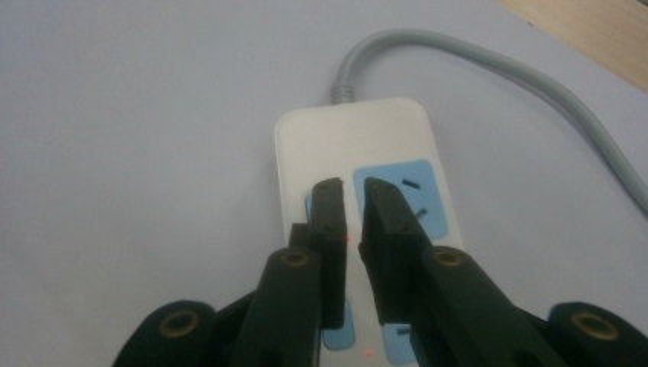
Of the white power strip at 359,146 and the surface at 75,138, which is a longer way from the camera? The surface at 75,138
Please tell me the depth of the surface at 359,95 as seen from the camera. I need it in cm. 18.9cm
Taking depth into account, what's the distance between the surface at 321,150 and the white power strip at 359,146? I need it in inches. 0.7in
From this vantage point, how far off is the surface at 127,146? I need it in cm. 17.7cm
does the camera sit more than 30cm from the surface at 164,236 No
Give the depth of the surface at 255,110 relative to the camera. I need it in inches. 7.3in
